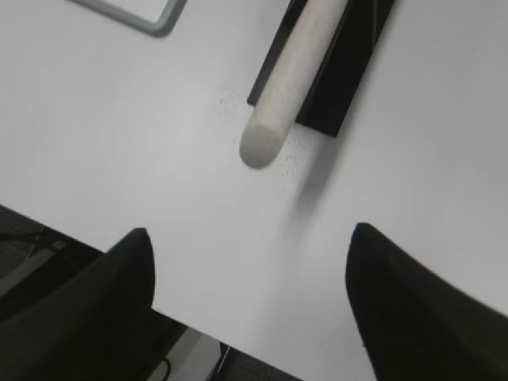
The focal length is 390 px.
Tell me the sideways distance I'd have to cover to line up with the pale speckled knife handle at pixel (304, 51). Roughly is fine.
Compared with the fingertips, the pale speckled knife handle at pixel (304, 51) sits off to the side by 1 in right.
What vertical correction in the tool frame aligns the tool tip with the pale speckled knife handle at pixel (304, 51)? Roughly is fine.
The up/down offset of the pale speckled knife handle at pixel (304, 51) from the tool axis, in the gripper frame, is 2 in up.
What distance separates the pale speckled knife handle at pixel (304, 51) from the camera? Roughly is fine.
The z-distance from the camera to the pale speckled knife handle at pixel (304, 51) is 7 in.
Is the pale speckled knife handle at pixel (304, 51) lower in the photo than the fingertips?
No.
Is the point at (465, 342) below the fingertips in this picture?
Yes.
